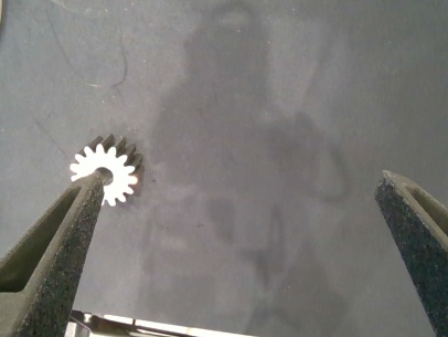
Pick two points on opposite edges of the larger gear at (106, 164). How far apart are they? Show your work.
Physical size ~ 4.7 cm
Edge pixels: (83, 149), (136, 184)
Size in pixels = sqrt((136 - 83)**2 + (184 - 149)**2) = 64 px
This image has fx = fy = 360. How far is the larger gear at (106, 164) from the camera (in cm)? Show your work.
Depth = focal length * physical size / size in pixels = 360 * 4.7 / 64 = 26.4 cm
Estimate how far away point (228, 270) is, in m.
0.343
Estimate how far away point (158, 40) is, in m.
0.260
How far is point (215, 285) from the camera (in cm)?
35.2
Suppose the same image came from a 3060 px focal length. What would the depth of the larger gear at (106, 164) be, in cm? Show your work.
Depth = focal length * physical size / size in pixels = 3060 * 4.7 / 64 = 224.7 cm
